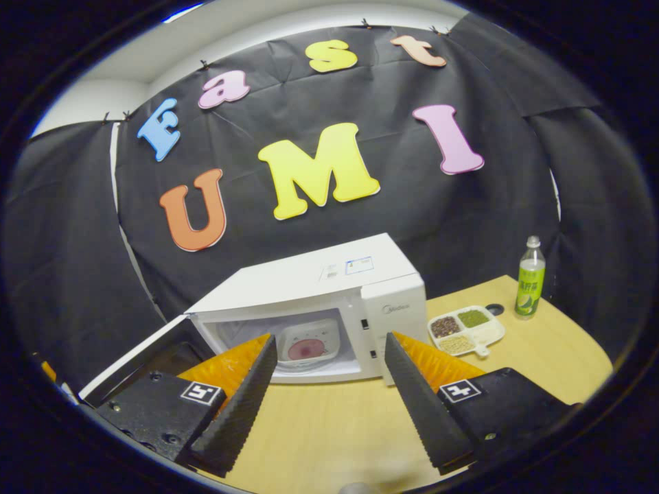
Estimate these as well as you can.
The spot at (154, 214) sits 76.3 cm from the camera.
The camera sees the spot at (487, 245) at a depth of 65.7 cm.
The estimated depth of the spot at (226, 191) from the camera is 72.0 cm.
